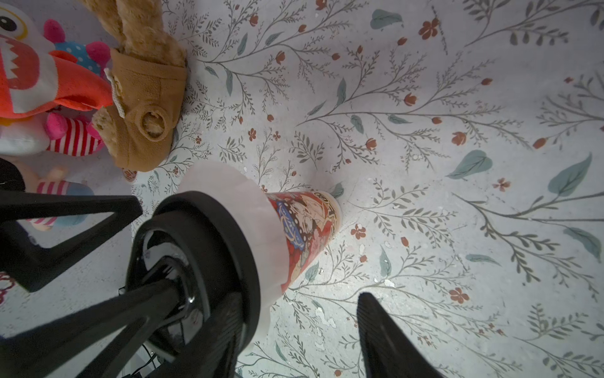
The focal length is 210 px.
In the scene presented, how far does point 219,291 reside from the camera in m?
0.097

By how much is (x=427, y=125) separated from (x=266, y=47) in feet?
0.757

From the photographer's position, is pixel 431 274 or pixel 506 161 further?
pixel 431 274

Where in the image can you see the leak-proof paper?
(222, 183)

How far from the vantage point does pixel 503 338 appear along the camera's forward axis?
7.38 inches

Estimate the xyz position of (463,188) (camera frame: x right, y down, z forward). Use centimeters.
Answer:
(15.2, 0.3, 19.5)

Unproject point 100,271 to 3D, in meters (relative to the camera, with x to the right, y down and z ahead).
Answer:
(-0.525, 0.212, 0.556)

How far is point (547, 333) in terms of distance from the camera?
17.3 cm

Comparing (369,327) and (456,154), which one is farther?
(456,154)

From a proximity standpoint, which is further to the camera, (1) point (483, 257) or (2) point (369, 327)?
(1) point (483, 257)

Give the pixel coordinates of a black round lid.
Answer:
(229, 228)

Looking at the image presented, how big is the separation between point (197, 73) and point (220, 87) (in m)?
0.068

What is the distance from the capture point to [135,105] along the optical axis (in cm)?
33.9

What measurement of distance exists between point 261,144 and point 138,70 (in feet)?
0.702

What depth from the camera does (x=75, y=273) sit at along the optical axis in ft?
1.688

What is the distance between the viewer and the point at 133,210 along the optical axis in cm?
16.1

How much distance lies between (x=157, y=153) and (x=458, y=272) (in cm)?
46.9

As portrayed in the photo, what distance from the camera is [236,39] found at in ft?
1.062

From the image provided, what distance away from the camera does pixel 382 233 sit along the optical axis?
0.767ft
